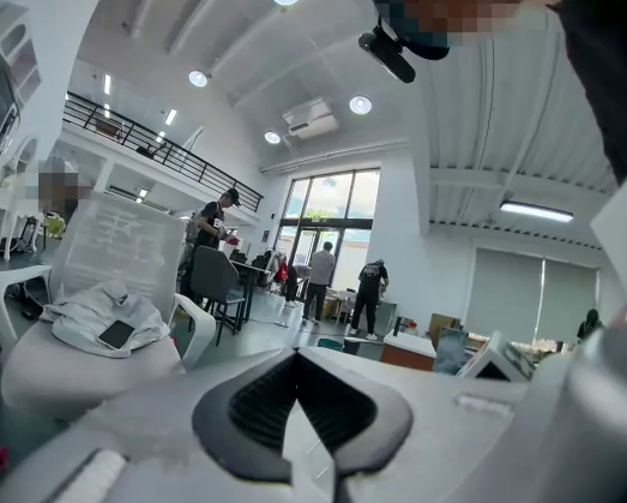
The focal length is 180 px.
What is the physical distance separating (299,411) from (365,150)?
17.837 feet

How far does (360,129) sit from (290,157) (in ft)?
8.180

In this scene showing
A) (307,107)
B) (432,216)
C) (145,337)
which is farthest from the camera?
(307,107)

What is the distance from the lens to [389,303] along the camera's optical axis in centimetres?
318.0

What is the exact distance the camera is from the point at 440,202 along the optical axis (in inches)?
110.67

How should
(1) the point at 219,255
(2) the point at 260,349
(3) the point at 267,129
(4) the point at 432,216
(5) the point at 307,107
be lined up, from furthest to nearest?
(3) the point at 267,129, (5) the point at 307,107, (4) the point at 432,216, (2) the point at 260,349, (1) the point at 219,255

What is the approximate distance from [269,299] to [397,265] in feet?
9.988

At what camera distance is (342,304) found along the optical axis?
3.881 metres

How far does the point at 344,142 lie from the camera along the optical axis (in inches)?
187.76

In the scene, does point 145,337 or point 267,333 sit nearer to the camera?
point 145,337

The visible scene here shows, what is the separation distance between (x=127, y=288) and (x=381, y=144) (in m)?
5.296

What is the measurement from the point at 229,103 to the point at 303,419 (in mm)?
7271

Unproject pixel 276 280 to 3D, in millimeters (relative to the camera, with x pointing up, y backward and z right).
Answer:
(-850, -5156, -1079)

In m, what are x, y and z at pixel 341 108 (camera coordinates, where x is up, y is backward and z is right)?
(3.737, -4.072, 0.811)

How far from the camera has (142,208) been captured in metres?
0.504

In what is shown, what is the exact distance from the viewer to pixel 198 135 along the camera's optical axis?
4.264 meters

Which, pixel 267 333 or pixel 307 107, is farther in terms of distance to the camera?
pixel 307 107

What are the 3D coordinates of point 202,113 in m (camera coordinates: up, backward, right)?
(4.220, -4.043, -3.209)

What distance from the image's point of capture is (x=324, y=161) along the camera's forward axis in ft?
17.822

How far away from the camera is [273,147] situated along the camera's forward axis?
614.9 centimetres

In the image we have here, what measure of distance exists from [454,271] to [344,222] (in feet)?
9.485

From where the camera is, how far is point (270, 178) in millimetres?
6682

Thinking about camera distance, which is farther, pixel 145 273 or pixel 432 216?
pixel 432 216
